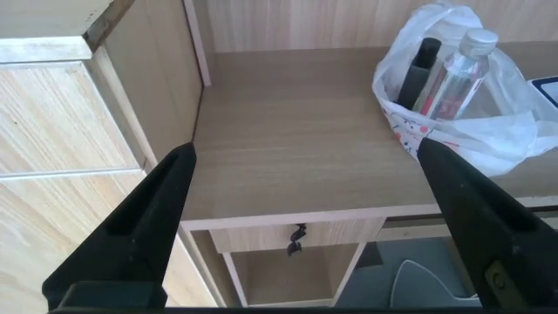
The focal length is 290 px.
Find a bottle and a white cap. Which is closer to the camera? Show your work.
Bottle: pixel (456, 78), depth ≈ 40.1 cm
White cap: pixel (479, 40), depth ≈ 36.4 cm
Depths: 36.4 < 40.1
Closer: white cap
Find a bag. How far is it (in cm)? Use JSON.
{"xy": [500, 139], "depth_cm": 38.6}
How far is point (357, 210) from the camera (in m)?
0.429
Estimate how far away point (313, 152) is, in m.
0.496
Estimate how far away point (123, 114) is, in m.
0.293
